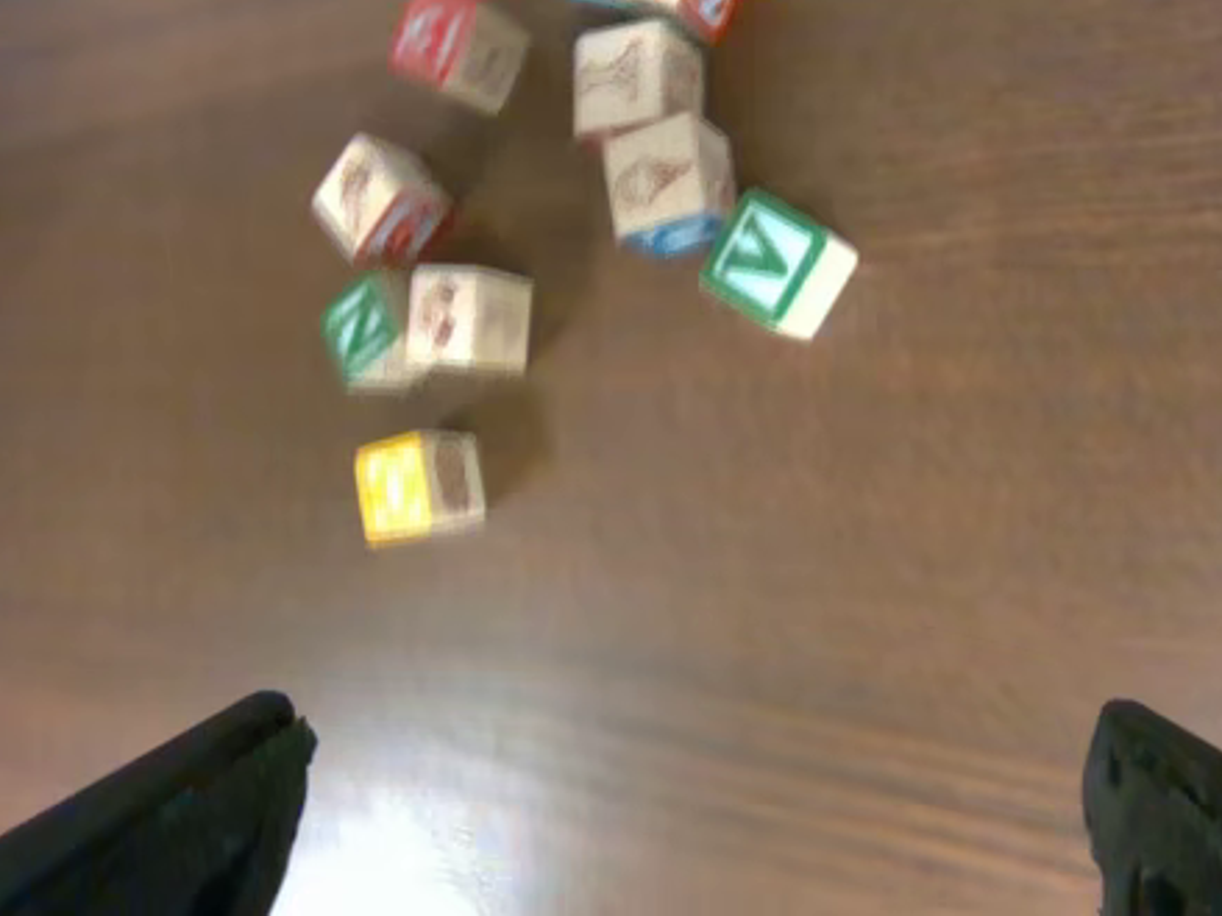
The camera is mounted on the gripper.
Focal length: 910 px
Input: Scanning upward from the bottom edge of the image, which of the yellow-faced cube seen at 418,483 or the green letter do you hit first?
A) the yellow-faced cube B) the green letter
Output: A)
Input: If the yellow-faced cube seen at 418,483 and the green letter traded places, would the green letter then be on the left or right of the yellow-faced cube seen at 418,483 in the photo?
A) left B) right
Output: A)
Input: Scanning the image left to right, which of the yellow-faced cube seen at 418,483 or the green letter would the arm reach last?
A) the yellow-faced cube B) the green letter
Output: B)
